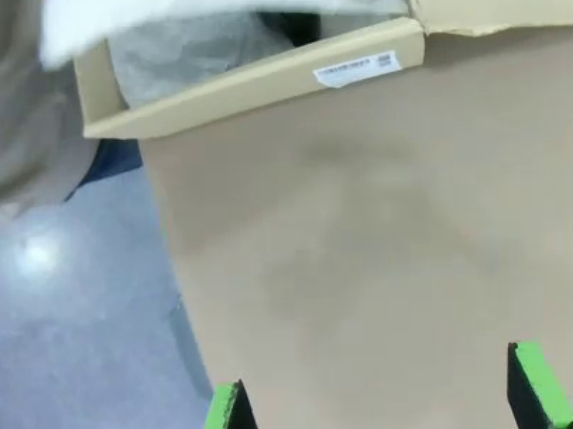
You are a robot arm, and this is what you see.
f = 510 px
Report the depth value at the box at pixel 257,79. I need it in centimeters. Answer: It's about 28.3 cm away.
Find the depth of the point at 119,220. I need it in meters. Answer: Roughly 1.456 m.
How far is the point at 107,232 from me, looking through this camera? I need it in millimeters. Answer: Looks like 1472 mm.
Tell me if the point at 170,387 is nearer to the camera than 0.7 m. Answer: No.
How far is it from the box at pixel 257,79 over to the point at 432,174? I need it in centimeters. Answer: About 16.4 cm apart.
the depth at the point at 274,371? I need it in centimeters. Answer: Depth: 42.7 cm.
